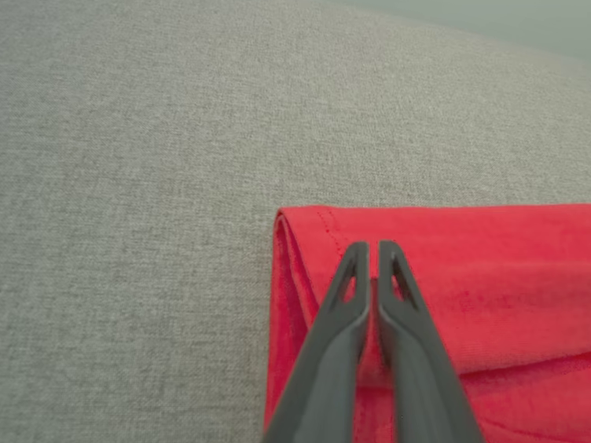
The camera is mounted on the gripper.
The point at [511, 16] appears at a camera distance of 577 millimetres.
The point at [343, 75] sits 228 millimetres from the camera.
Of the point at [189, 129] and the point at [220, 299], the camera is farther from the point at [189, 129].
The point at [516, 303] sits 122 millimetres from the camera.
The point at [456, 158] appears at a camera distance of 192 millimetres.
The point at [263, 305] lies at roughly 136 millimetres from the camera.
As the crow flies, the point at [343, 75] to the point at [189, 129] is 100 millimetres.
